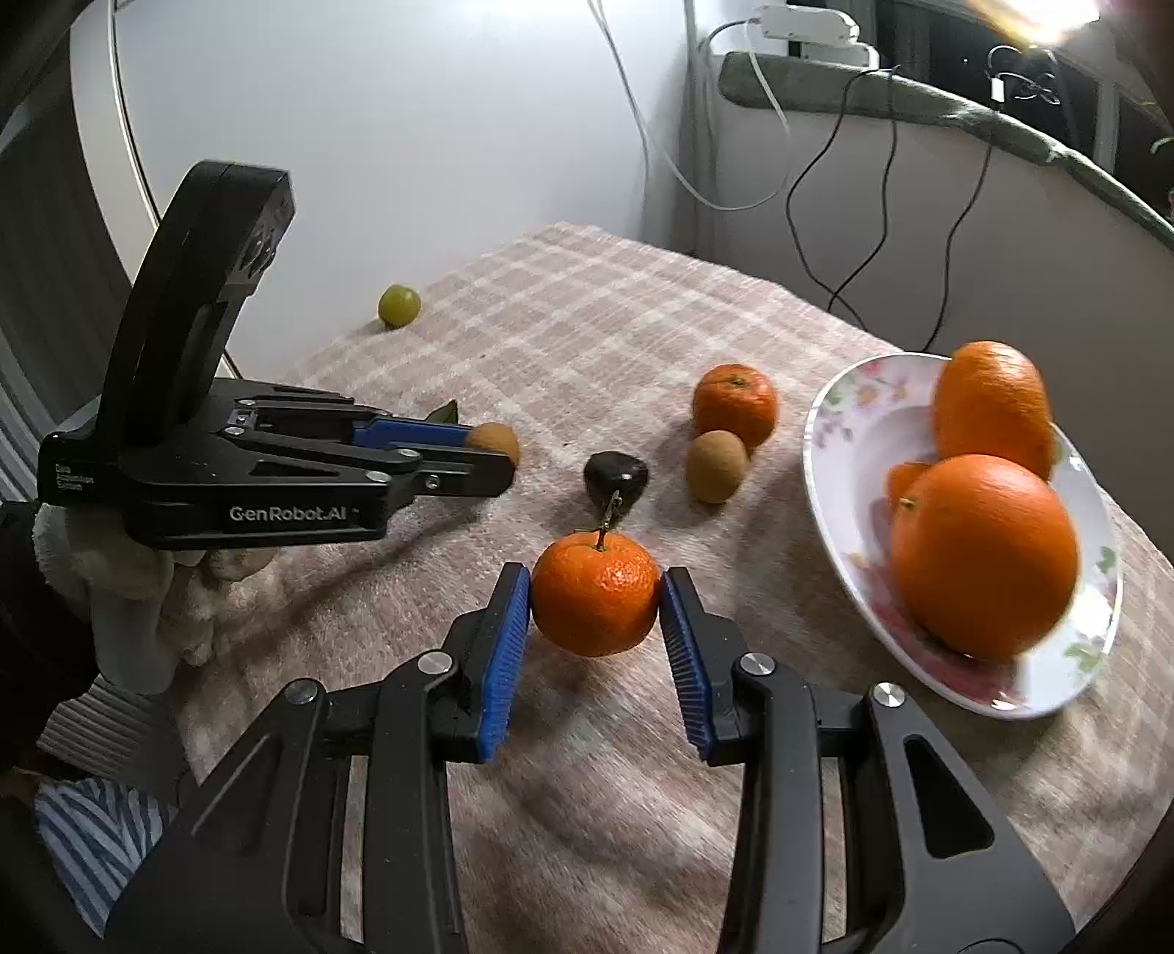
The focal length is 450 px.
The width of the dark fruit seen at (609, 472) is 24 mm.
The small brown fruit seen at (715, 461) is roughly 25 mm across.
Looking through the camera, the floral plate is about 175 mm away.
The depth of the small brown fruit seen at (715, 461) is 169 mm.
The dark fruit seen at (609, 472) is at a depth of 174 mm.
